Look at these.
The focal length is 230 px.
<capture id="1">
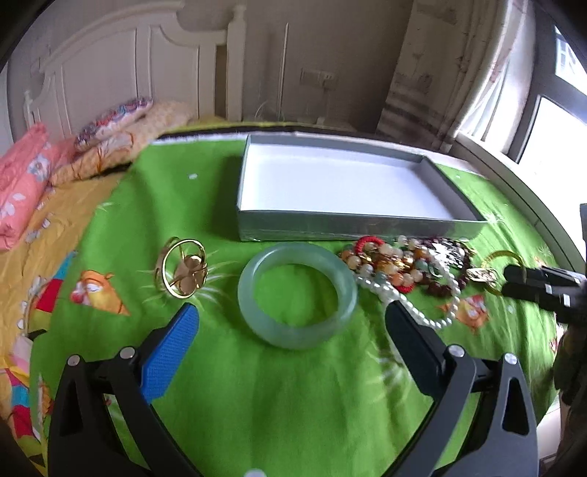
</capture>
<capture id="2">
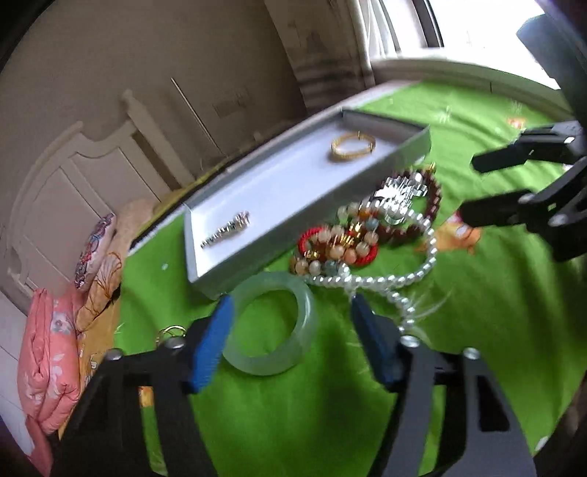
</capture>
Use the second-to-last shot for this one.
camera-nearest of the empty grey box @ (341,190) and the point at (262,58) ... the empty grey box @ (341,190)
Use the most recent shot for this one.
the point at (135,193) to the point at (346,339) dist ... 113.3 cm
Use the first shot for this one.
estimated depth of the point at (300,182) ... 22.9 cm
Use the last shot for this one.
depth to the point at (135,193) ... 88.5 cm
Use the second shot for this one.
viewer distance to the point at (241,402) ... 12.5 cm
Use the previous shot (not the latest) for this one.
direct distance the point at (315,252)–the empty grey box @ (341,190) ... 10.8 cm
